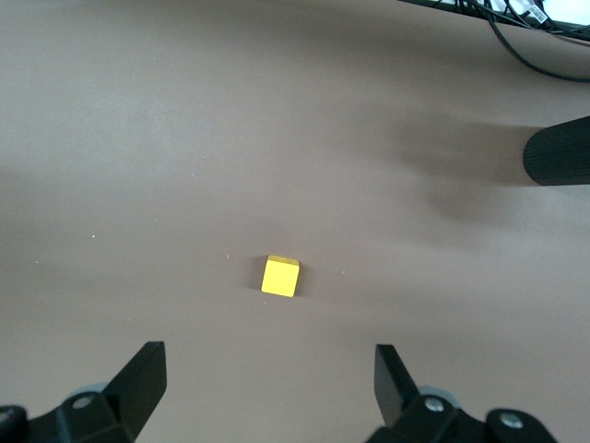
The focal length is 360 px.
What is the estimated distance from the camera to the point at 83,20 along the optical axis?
548 millimetres

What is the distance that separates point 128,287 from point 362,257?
1.277 feet

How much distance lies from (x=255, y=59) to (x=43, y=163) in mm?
377

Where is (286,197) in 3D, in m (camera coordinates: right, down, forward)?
(-0.018, -0.042, 0.577)

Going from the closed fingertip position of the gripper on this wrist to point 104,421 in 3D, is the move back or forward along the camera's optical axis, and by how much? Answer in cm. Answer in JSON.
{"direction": "back", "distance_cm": 6.5}

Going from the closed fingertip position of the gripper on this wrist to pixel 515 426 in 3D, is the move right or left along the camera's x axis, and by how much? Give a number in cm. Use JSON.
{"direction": "right", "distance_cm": 6.8}

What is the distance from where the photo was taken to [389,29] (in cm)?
55.8

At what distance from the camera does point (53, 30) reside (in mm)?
548

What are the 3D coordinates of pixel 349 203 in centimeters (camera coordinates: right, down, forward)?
(8.5, -3.2, 58.0)

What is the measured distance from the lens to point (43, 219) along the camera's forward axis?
57.3cm

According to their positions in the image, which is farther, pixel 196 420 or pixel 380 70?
pixel 196 420

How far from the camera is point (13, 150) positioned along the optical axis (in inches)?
22.15

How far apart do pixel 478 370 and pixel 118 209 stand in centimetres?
66.3

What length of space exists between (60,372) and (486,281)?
734 millimetres

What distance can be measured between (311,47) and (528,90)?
35.7 centimetres

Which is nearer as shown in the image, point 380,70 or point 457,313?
point 380,70

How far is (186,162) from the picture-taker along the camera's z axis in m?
0.569

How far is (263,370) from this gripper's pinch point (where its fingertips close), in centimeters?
48.1

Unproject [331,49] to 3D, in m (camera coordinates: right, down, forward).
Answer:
(0.054, -0.273, 0.559)

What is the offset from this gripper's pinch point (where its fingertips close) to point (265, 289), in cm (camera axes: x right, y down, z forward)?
(-3.8, 4.1, 37.6)

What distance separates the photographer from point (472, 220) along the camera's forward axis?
587 mm

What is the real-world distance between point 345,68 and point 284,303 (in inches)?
15.36

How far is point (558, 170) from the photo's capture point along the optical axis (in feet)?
1.613

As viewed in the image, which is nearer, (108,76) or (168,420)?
(108,76)

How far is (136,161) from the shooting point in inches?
22.35
